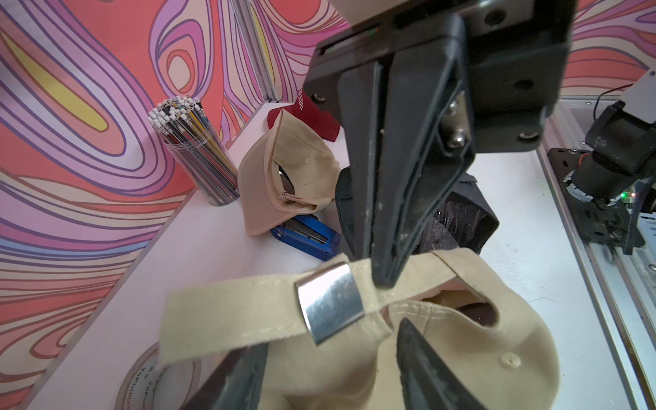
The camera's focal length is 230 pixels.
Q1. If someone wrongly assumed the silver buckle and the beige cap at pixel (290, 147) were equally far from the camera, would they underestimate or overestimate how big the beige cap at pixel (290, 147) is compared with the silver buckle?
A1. underestimate

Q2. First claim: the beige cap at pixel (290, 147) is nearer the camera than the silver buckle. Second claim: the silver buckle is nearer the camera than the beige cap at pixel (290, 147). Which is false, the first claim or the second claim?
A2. the first claim

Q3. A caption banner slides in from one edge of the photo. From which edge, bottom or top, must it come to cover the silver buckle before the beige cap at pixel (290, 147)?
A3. bottom

